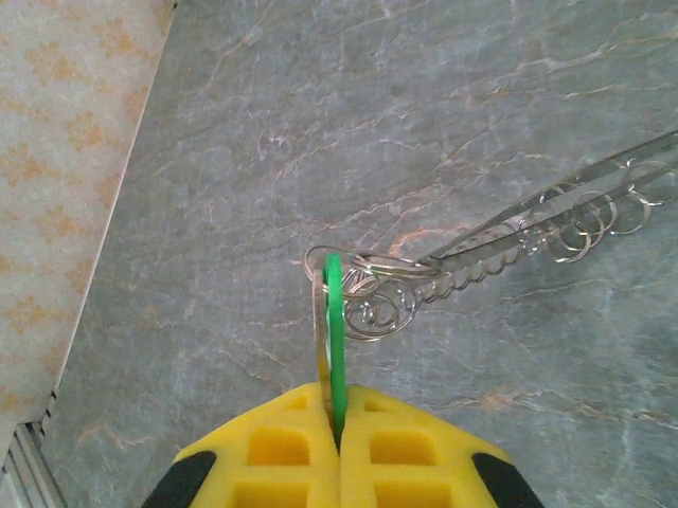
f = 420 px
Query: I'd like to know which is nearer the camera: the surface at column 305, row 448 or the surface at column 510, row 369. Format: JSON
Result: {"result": "surface at column 305, row 448"}
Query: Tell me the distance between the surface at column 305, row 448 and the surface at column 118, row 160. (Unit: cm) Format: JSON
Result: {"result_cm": 69.1}
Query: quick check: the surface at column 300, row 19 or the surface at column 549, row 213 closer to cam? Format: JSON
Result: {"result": "surface at column 549, row 213"}
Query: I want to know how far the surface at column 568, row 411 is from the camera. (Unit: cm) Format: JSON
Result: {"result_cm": 20.8}
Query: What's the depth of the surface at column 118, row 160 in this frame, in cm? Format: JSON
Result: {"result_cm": 64.2}
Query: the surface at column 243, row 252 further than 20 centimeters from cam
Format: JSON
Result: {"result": true}
